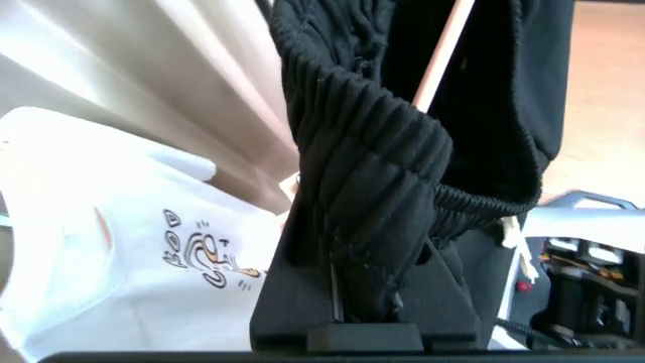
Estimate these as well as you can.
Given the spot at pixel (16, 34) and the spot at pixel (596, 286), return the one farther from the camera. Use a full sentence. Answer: Out of the spot at pixel (16, 34) and the spot at pixel (596, 286), the one further from the camera is the spot at pixel (596, 286).
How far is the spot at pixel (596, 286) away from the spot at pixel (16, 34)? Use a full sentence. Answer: The distance of the spot at pixel (596, 286) from the spot at pixel (16, 34) is about 47.3 in.
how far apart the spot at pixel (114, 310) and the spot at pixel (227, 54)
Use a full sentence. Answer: The distance of the spot at pixel (114, 310) from the spot at pixel (227, 54) is about 27.3 in.
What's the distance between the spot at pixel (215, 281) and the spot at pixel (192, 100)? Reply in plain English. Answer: Straight-line distance, the spot at pixel (215, 281) to the spot at pixel (192, 100): 17.5 in.
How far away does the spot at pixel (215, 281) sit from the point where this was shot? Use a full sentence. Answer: The depth of the spot at pixel (215, 281) is 17.5 in.
